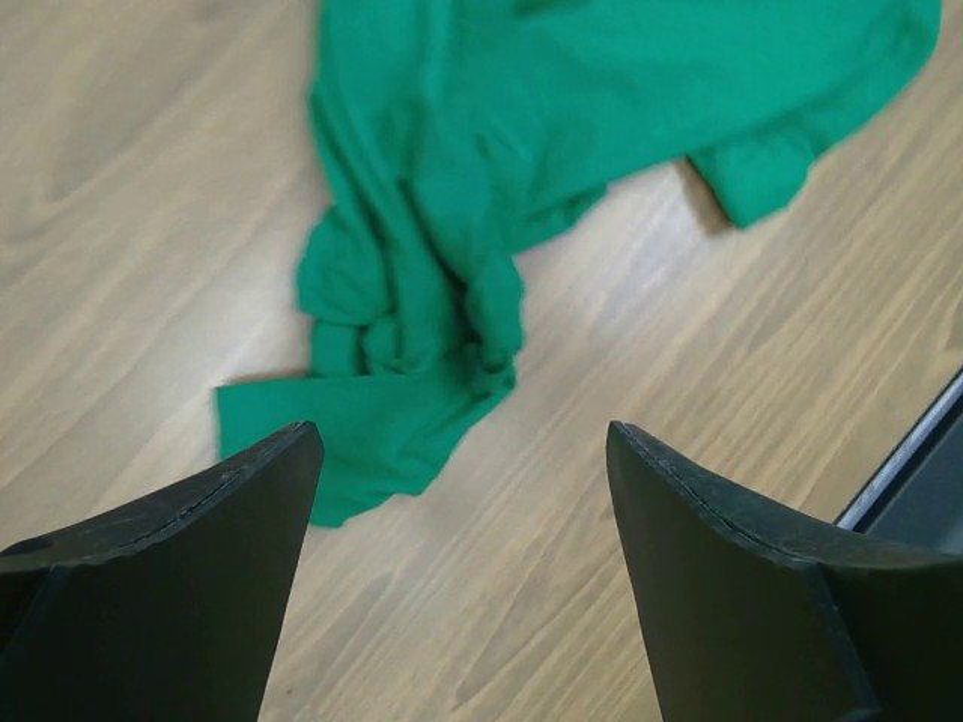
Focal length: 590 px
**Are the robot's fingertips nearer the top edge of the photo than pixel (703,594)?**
Yes.

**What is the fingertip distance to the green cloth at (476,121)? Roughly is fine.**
It's 155 millimetres.

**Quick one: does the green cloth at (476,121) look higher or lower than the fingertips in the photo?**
The green cloth at (476,121) is higher in the photo.

